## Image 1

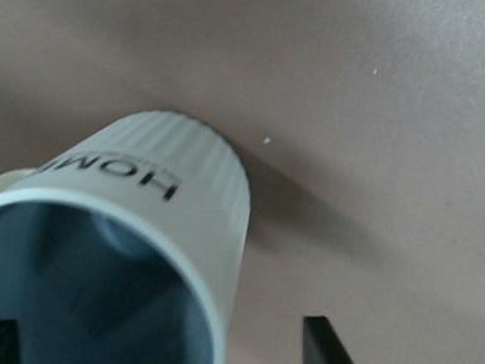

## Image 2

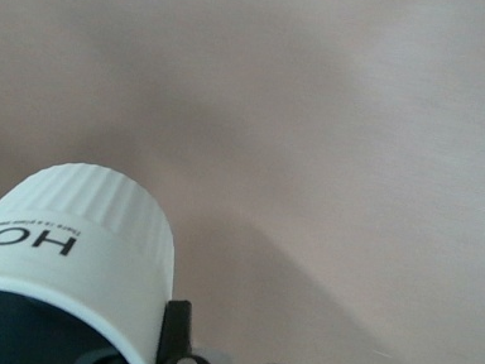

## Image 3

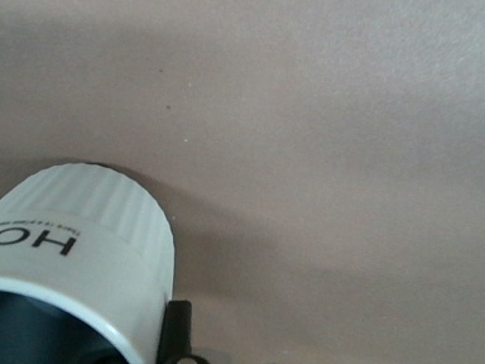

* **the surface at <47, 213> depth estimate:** 142 millimetres
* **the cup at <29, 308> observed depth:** 191 millimetres
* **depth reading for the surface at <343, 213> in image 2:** 278 millimetres
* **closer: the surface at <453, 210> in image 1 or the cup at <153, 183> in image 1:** The cup at <153, 183> in image 1
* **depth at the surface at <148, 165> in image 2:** 291 millimetres
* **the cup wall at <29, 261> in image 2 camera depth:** 114 millimetres
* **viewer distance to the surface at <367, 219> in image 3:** 203 millimetres
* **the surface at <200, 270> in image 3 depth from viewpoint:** 207 millimetres
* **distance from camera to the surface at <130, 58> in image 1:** 191 millimetres
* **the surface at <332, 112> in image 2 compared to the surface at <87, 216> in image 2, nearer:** The surface at <87, 216> in image 2
